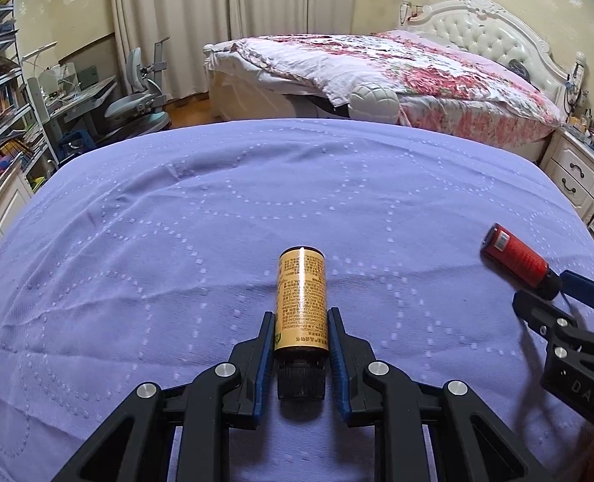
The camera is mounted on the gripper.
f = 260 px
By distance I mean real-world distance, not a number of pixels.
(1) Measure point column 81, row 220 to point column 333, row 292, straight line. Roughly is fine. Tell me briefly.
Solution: About 9 in.
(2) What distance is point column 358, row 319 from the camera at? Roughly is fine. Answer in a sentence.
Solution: It's about 5 in away.
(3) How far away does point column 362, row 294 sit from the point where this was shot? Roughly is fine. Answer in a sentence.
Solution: The depth is 5 in.
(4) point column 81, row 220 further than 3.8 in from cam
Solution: yes
